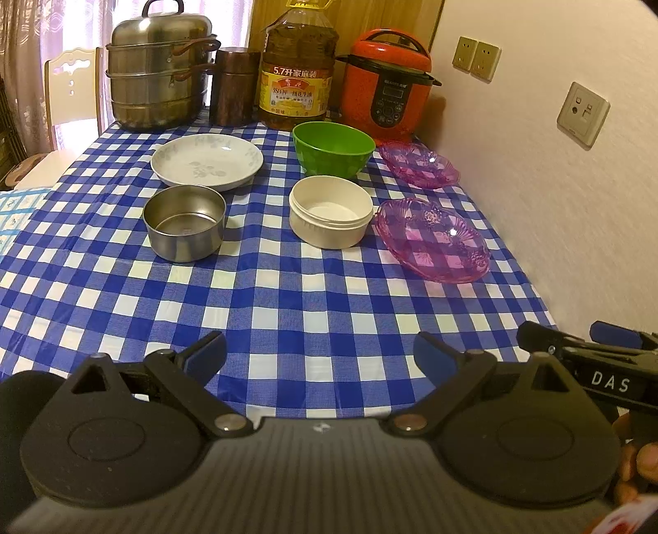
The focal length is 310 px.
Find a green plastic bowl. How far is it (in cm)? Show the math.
Location: (320, 156)
Endpoints: (294, 146), (371, 153)
Span in pixels = sqrt((371 - 294)^2 + (153 - 146)^2) = 77 px
True span: about 12.8 cm
Depth = focal length * true span / span in pixels = 310 * 12.8 / 77 = 51.5 cm
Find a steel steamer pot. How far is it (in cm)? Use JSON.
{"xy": [158, 56], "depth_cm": 47.2}
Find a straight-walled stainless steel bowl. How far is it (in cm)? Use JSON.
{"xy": [184, 217], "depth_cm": 41.0}
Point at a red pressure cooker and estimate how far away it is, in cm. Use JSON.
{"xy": [387, 86], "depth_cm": 57.9}
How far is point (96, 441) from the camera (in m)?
0.042
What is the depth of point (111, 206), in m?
0.403
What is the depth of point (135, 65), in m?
0.466
